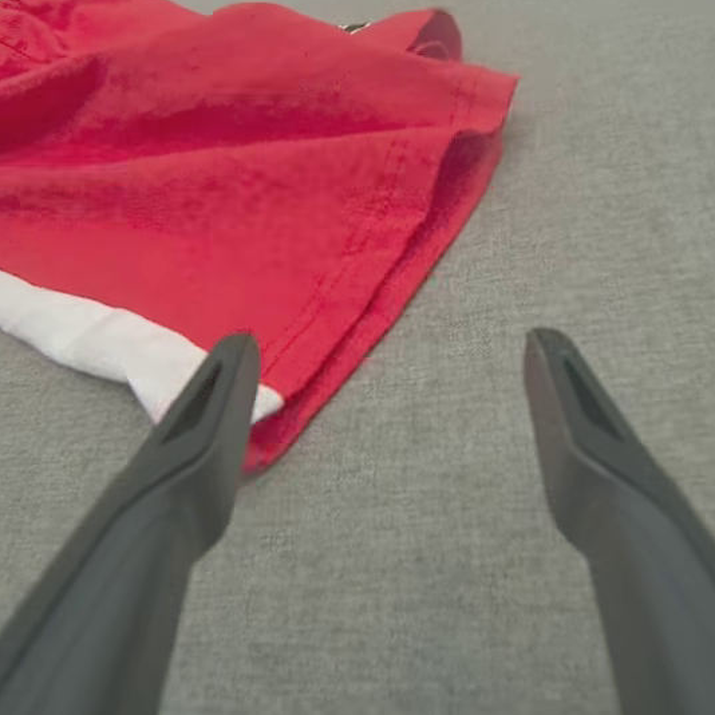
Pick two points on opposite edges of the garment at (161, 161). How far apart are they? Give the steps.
Actual size ≈ 13.5 cm
Endpoints: (38, 347), (266, 5)
Size in pixels = √((266 - 38)² + (347 - 5)²) = 411 px
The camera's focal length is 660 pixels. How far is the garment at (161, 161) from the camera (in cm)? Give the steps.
Depth = focal length × actual size / size in pixels = 660 × 13.5 / 411 = 21.7 cm
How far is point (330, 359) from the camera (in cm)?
16.8
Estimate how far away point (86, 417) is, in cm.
18.4
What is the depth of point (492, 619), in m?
0.121
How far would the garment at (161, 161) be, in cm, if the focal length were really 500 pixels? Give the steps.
Depth = focal length × actual size / size in pixels = 500 × 13.5 / 411 = 16.4 cm
